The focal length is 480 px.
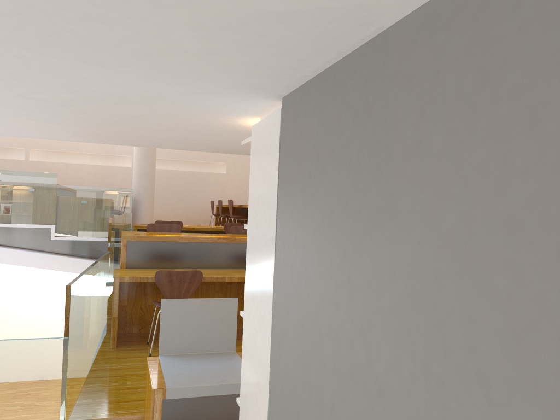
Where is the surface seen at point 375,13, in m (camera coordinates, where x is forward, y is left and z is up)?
(0.82, -0.16, 0.33)

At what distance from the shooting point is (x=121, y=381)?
3304mm

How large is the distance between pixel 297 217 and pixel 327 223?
201 millimetres

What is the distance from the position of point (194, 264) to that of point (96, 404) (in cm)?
200

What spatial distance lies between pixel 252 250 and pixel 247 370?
424 mm

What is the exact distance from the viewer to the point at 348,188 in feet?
3.28

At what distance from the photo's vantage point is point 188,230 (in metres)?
7.14

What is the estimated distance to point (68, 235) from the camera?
286 inches

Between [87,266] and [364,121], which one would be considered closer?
[364,121]

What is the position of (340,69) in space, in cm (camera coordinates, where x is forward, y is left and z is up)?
(106, -13, 31)

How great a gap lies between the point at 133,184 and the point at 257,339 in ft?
27.4

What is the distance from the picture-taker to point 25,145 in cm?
1043

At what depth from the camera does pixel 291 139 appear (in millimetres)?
1351

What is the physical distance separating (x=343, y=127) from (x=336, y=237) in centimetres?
24

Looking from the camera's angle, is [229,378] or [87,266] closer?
[229,378]

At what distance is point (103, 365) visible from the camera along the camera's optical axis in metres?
3.63

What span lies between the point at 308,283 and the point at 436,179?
545 millimetres

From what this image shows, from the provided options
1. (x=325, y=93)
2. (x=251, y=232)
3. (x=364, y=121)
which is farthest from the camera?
(x=251, y=232)

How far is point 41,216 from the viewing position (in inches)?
280

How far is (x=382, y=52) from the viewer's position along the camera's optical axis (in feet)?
2.92

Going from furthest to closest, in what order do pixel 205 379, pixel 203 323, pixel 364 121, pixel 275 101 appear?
1. pixel 203 323
2. pixel 205 379
3. pixel 275 101
4. pixel 364 121

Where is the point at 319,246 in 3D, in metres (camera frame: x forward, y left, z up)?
(1.13, -0.09, -0.09)

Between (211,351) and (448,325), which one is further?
(211,351)
